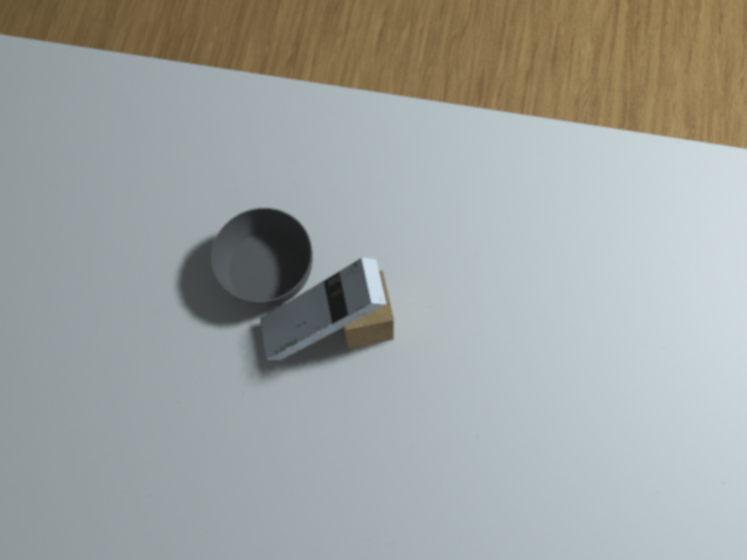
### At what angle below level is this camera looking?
71°

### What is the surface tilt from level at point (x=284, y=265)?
0°

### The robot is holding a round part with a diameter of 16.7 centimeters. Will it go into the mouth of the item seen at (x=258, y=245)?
no

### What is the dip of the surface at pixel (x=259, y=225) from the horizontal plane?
72°

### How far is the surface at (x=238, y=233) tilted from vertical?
17°

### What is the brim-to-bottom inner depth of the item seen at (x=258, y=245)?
4.9 centimeters

